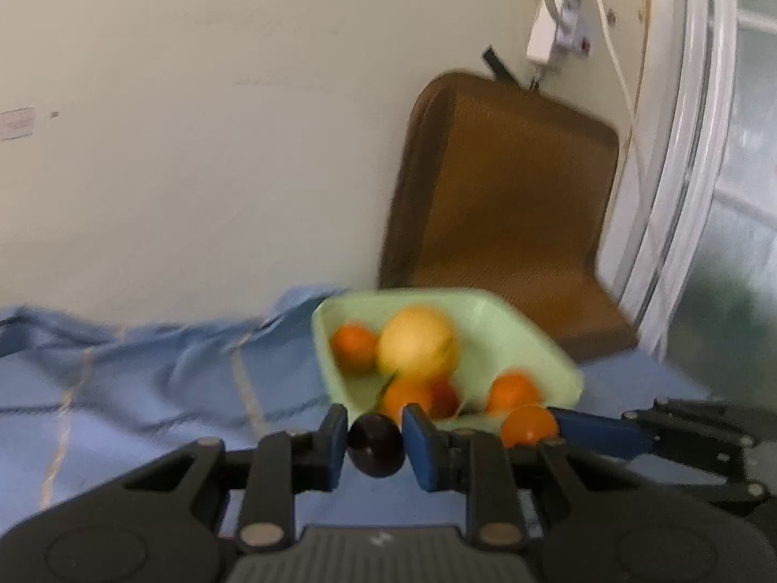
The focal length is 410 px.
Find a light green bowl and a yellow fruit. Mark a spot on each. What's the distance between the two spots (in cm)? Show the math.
Light green bowl: pixel (499, 339), depth ~ 35.1 cm
Yellow fruit: pixel (417, 347), depth ~ 28.5 cm
Offset across the image ~ 7.9 cm
Depth offset = 35.1 - 28.5 = 6.6 cm
Straight-line distance = sqrt(offset across the image**2 + depth offset**2) = sqrt(7.9**2 + 6.6**2) = 10.3 cm
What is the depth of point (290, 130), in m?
0.307
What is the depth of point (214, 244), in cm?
32.8
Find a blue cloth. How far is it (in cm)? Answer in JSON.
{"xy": [158, 388], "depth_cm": 27.5}
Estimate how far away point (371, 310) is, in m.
0.351
